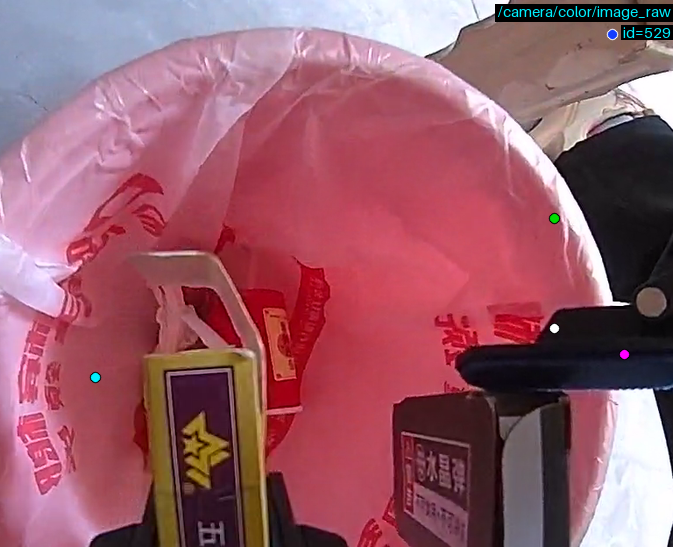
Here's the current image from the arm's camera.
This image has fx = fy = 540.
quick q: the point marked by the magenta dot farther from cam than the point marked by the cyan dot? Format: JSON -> {"value": false}
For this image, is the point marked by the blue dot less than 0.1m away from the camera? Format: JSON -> {"value": false}
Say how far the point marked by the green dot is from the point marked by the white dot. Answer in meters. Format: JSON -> {"value_m": 0.098}
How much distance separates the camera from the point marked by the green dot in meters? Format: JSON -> {"value_m": 0.197}
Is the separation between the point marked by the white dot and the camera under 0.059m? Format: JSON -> {"value": false}
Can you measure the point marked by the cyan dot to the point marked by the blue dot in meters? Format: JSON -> {"value_m": 0.360}
